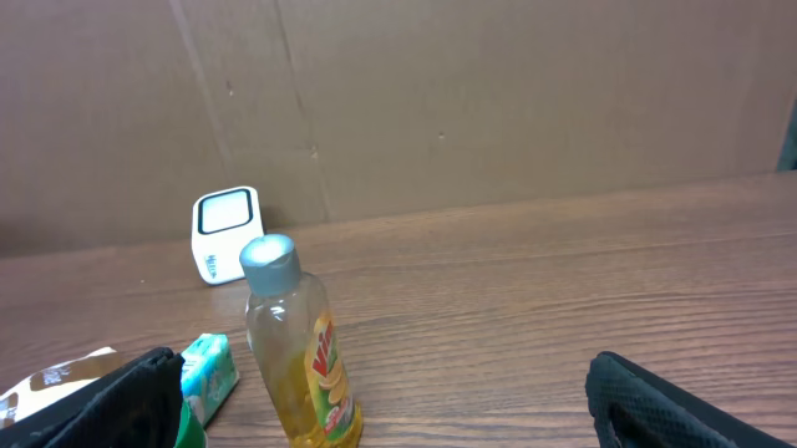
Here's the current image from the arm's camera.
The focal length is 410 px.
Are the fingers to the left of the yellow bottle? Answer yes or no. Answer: No
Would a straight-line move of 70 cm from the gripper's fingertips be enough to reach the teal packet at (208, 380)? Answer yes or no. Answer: Yes
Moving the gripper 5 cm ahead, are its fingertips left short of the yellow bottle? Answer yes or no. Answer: Yes
